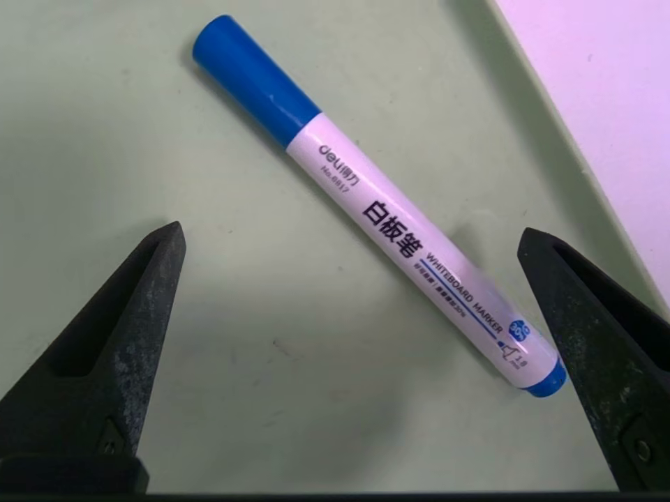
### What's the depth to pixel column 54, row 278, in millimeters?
127 mm.

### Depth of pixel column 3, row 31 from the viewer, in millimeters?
127 mm.

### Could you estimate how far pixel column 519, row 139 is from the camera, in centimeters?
15.1 cm.

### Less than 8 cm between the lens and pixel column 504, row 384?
No.

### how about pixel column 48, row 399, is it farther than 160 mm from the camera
No.

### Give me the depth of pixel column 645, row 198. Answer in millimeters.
159 mm.

